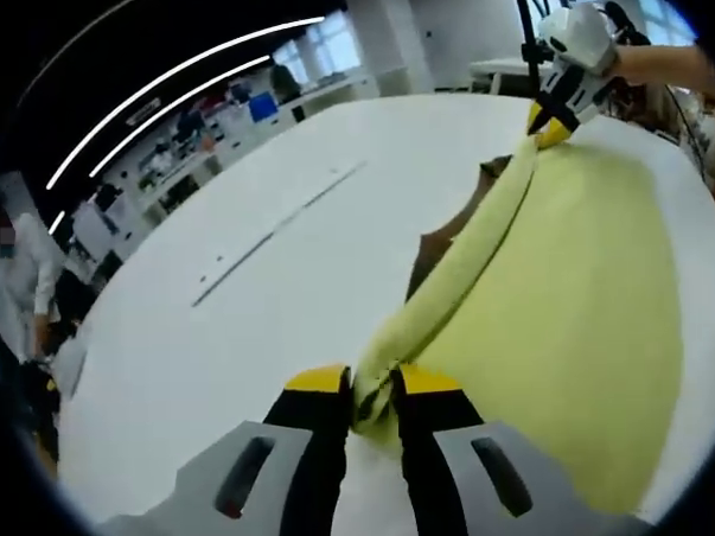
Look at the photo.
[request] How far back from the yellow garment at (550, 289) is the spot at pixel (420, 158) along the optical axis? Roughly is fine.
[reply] Approx. 181 mm.
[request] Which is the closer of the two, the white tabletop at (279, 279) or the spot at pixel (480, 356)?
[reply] The spot at pixel (480, 356).
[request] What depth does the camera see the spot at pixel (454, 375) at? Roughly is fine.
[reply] Approx. 115 mm.
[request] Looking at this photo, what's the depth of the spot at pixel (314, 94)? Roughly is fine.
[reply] Approx. 2236 mm.
